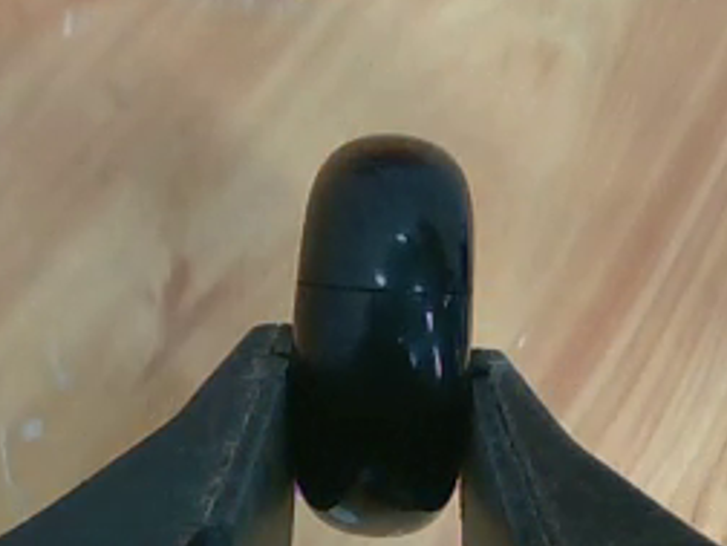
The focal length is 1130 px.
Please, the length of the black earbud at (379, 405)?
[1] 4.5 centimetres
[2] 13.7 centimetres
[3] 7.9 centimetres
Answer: 1
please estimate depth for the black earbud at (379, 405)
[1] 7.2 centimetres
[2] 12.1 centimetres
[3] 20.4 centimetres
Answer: 2
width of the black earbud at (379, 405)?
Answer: 1.9 centimetres
